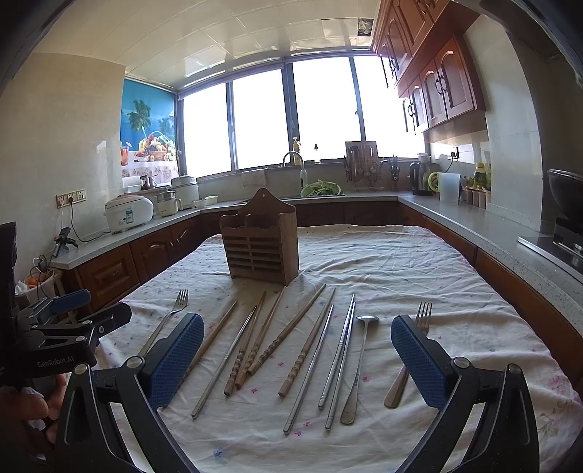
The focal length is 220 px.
* **point [339, 226]/point [302, 281] closer to camera:** point [302, 281]
* **measured depth of point [384, 164] (meters):** 1.61
* **point [377, 183] depth from viewpoint (meters):** 1.68
* **point [247, 72] distance from lens (meters):** 1.81
* **range to point [112, 178] (meters):** 1.25
* **point [363, 297] distance to camera (meters):** 0.36
* **distance between point [363, 297] and point [112, 178] (meters):** 1.90
